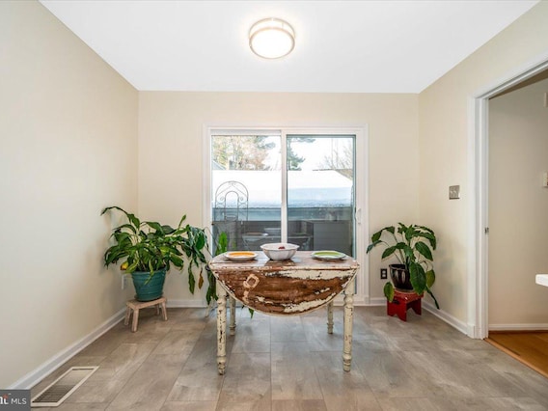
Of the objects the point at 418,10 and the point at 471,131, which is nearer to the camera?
the point at 418,10

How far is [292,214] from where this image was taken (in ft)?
9.87

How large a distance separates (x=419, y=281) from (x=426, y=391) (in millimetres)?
953

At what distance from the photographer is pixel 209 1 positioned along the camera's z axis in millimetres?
1621

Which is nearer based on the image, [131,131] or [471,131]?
[471,131]

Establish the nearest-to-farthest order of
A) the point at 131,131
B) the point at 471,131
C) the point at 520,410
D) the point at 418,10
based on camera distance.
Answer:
the point at 520,410
the point at 418,10
the point at 471,131
the point at 131,131

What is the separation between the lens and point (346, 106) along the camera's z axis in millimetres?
2921

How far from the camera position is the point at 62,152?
1.82 m

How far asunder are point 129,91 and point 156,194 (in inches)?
42.0

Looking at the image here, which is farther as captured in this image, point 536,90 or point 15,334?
point 536,90

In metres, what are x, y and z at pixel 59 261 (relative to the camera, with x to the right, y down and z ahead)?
(-1.45, 0.38, 1.80)

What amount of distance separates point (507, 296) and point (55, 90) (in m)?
3.80

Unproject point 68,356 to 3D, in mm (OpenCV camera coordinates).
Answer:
(-1428, 1052, 1850)

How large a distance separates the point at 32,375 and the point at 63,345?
0.82ft

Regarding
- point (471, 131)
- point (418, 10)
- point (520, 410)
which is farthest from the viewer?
point (471, 131)

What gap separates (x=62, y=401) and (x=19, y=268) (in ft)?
2.51

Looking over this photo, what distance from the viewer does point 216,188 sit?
2984mm

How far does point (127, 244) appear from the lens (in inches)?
89.5

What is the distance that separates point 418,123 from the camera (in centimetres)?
295

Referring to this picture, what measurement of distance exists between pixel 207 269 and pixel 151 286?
51 centimetres

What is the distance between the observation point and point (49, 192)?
1.72 metres

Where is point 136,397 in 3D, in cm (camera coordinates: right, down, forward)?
(-76, 106, 146)

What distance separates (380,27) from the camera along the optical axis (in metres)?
1.87
